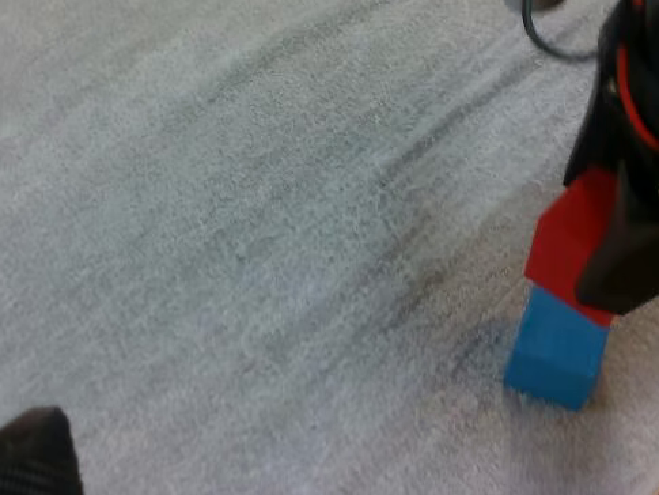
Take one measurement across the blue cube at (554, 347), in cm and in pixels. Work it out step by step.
Physical size ≈ 3.6 cm
Edge pixels: (518, 336), (601, 362)
Size in the image = √((601 − 518)² + (362 − 336)²) = 87 px
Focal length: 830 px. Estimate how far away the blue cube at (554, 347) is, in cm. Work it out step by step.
Distance = focal length × physical size / size in the image = 830 × 3.6 / 87 = 34.3 cm
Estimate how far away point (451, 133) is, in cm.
46.4
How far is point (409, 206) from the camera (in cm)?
43.8
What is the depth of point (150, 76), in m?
0.509
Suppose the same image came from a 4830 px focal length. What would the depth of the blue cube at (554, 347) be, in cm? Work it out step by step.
Distance = focal length × physical size / size in the image = 4830 × 3.6 / 87 = 199.9 cm
